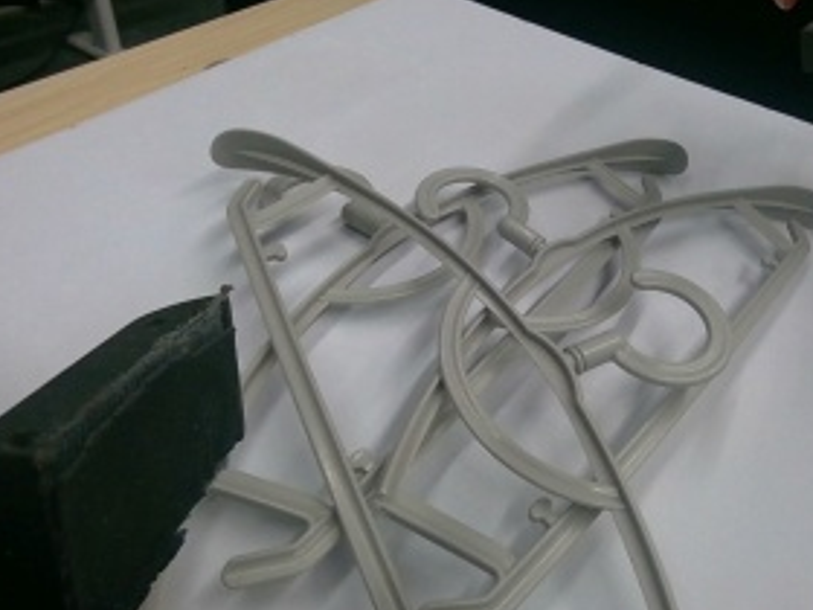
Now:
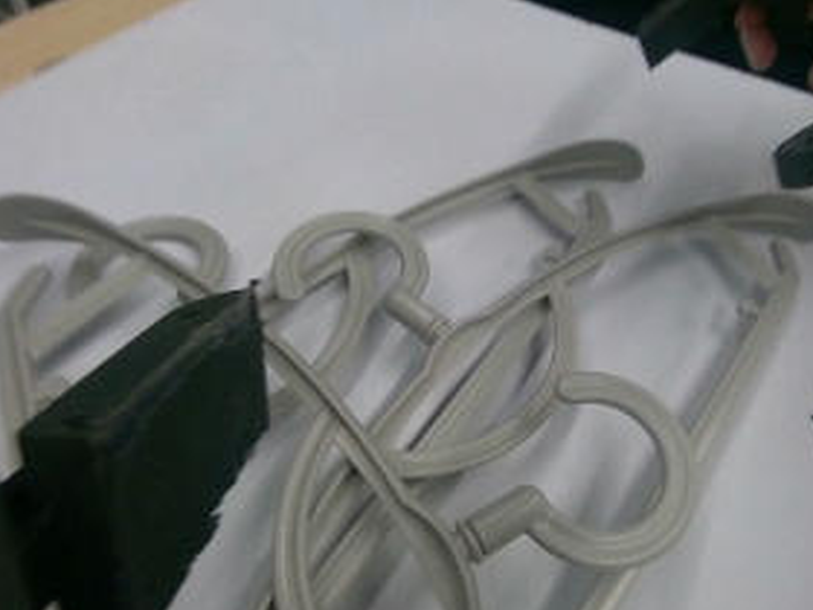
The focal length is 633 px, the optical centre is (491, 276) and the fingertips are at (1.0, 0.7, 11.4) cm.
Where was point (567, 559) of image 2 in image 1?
[643, 377]
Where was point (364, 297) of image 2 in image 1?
[479, 228]
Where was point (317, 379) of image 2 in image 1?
[463, 256]
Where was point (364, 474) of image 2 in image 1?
[498, 318]
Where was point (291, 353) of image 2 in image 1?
[438, 246]
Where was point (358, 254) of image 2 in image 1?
[472, 200]
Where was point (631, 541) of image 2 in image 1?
[690, 368]
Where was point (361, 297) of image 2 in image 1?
[476, 228]
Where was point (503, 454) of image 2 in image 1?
[593, 325]
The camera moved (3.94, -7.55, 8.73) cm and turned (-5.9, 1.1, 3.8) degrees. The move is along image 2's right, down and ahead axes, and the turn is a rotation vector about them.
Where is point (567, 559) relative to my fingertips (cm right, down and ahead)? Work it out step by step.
Match in image 1: (643, 377)
Lens distortion: small
Without the rotation = (643, 377) rotated by (5.9, -1.1, -3.8) degrees = (633, 301)
Disparity in y = 301 − 559 = -258 px
Pixels from centre = 301 − 276 = 25 px
Depth = (focal length × move down − pixels from centre × move ahead) / disparity = (633 × (-7.55) − 25 × 8.73) / (-258) = (-4779.15 − 218.25) / (-258) = -4997.4 / (-258) = 19.4 cm
Right of the camera = (x − centre x) × depth / focal length = (567 − 491) × 19.4 / 633 = 2.3 cm
Down from the camera = (y − centre y) × depth / focal length = (559 − 276) × 19.4 / 633 = 8.7 cm
Offset = (right, down, depth) − fingertips = (2.3, 8.7, 19.4) − (1.0, 0.7, 11.4) = (1.3, 8.0, 8.0) cm
Would the fingertips close on that exact spot? no
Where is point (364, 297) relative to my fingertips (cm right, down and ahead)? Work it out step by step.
Match in image 1: (479, 228)
Lens distortion: small
Without the rotation = (479, 228) rotated by (5.9, -1.1, -3.8) degrees = (461, 163)
Disparity in y = 163 − 297 = -134 px
Pixels from centre = 163 − 276 = -113 px
Depth = (focal length × move down − pixels from centre × move ahead) / disparity = (633 × (-7.55) − (-113) × 8.73) / (-134) = (-4779.15 − (-986.49)) / (-134) = -3792.66 / (-134) = 28.3 cm
Right of the camera = (x − centre x) × depth / focal length = (364 − 491) × 28.3 / 633 = -5.7 cm
Down from the camera = (y − centre y) × depth / focal length = (297 − 276) × 28.3 / 633 = 0.9 cm
Offset = (right, down, depth) − fingertips = (-5.7, 0.9, 28.3) − (1.0, 0.7, 11.4) = (-6.7, 0.2, 16.9) cm
Would the fingertips close on that exact spot? no
